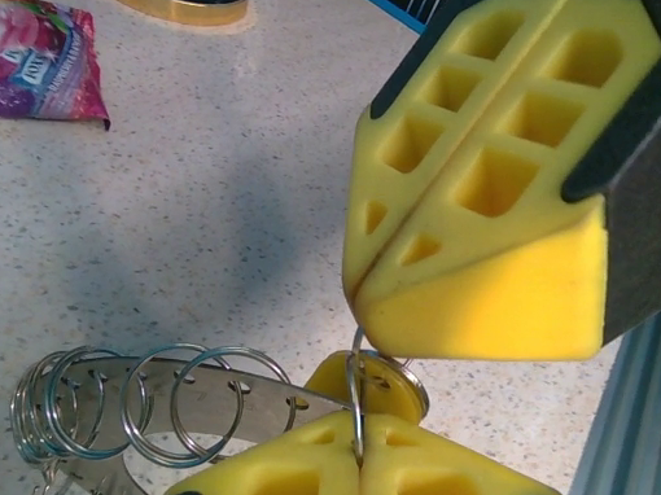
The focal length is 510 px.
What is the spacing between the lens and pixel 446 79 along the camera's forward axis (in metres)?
0.090

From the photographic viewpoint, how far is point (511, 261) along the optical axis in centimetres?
6.7

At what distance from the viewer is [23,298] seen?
0.818ft

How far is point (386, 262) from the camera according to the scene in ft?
0.255

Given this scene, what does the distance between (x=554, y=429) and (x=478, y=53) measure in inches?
10.77

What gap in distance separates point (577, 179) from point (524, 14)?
0.036 meters

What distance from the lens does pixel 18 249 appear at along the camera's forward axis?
10.53 inches

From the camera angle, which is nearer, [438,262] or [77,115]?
[438,262]

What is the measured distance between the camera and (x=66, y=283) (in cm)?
26.2

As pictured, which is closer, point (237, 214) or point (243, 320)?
point (243, 320)

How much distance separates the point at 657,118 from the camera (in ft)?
0.200

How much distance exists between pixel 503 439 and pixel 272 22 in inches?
18.65

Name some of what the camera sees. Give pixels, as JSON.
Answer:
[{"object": "grey keyring", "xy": [206, 403]}]

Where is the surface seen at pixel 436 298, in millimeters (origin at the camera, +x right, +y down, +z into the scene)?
(16, 8, 73)

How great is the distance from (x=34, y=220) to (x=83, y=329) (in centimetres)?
7.7

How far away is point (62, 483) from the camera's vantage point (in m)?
0.200

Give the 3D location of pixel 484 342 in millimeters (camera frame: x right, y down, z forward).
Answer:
(24, 15, 78)

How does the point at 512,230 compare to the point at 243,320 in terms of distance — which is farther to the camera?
the point at 243,320
